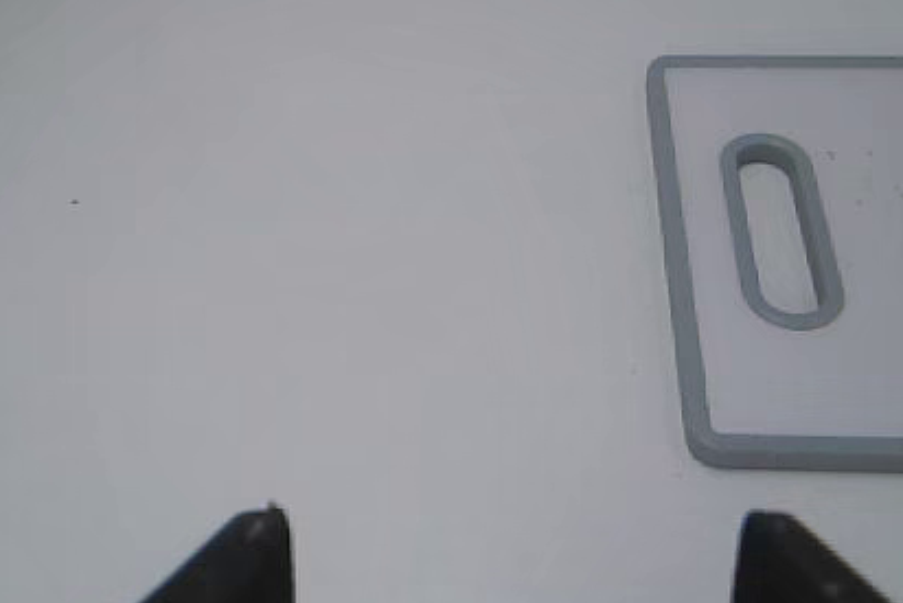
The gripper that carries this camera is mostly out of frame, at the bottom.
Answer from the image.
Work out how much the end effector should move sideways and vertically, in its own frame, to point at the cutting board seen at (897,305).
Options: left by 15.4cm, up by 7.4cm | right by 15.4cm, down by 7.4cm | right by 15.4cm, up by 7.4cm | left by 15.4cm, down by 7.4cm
right by 15.4cm, down by 7.4cm
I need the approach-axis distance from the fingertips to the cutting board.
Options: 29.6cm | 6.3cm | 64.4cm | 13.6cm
29.6cm
